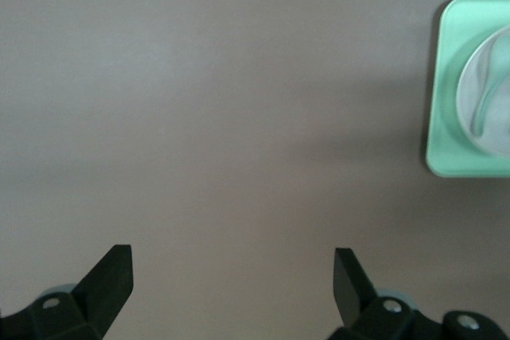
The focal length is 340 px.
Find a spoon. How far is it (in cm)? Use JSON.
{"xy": [505, 50], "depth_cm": 48.3}
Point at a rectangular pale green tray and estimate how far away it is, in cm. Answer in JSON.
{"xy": [471, 18], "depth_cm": 49.1}
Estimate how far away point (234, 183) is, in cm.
54.9
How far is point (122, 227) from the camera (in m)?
0.57
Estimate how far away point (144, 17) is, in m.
0.50
